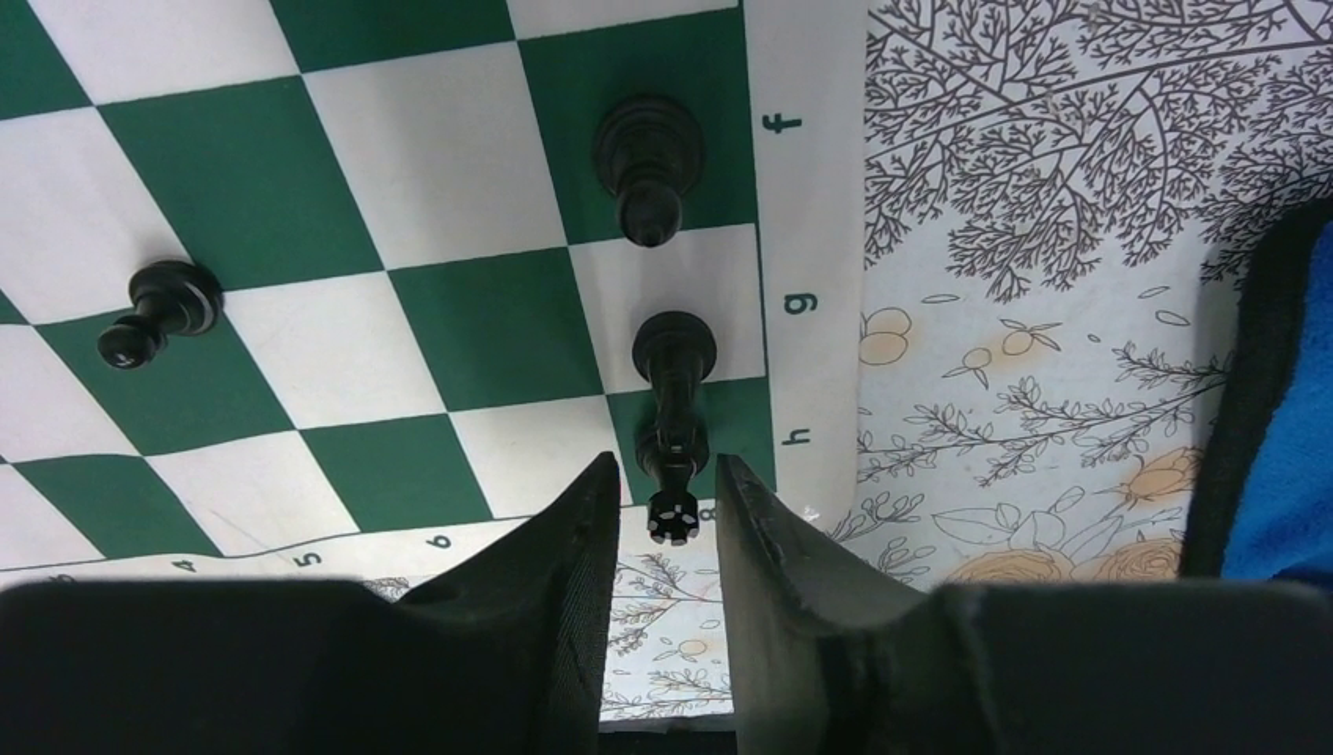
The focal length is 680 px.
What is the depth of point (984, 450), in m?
0.170
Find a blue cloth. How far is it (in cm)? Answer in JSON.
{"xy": [1280, 546], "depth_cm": 18.3}
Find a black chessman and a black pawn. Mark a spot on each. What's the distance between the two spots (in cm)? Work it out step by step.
Black chessman: pixel (673, 342), depth ~ 14.0 cm
Black pawn: pixel (173, 287), depth ~ 12.9 cm
Offset across the image ~ 9.6 cm
Depth offset = 14.0 - 12.9 = 1.1 cm
Total distance = sqrt(offset across the image**2 + depth offset**2) = sqrt(9.6**2 + 1.1**2) = 9.7 cm
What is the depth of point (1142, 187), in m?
0.128
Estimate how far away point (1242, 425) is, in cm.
14.7
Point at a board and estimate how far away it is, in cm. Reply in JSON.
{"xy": [330, 148], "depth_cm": 11.9}
